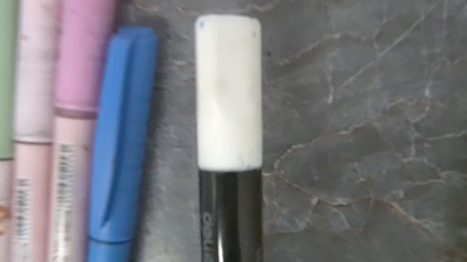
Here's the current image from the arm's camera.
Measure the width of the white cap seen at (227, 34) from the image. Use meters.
Width-wise, the white cap seen at (227, 34) comes in at 0.015 m.
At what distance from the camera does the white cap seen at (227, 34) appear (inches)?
Relative to the camera, the white cap seen at (227, 34) sits at a depth of 3.4 in.
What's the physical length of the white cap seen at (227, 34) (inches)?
Taking its longest dimension, the white cap seen at (227, 34) measures about 1.3 in.
